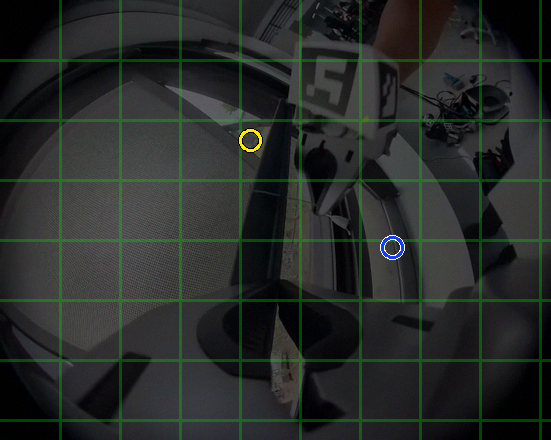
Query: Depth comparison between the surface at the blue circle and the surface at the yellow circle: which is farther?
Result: When the surface at the blue circle and the surface at the yellow circle are compared by camera distance, the farther is the surface at the blue circle.
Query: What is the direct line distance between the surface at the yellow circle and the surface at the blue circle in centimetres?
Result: distance from the surface at the yellow circle to the surface at the blue circle is roughly 97.2cm
